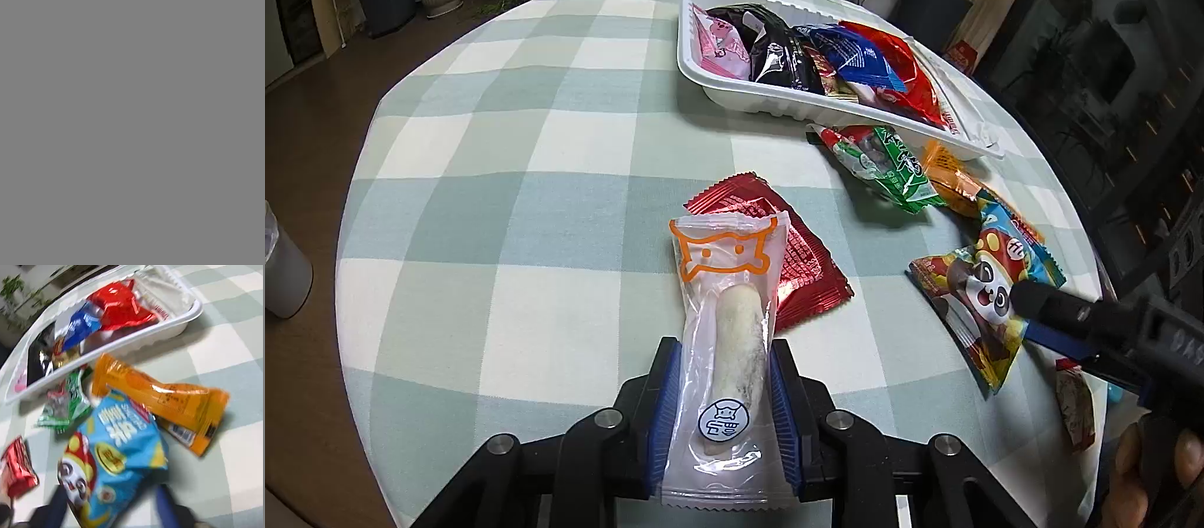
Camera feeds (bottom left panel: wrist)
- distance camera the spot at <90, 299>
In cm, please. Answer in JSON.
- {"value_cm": 26.4}
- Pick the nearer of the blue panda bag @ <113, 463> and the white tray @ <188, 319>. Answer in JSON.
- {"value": "blue panda bag"}
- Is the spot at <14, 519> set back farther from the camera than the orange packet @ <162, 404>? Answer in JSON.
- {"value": true}
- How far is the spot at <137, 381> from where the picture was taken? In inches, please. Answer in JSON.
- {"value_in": 5.7}
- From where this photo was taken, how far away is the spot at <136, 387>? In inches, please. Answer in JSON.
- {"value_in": 5.6}
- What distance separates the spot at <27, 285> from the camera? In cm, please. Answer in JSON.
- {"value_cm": 184.8}
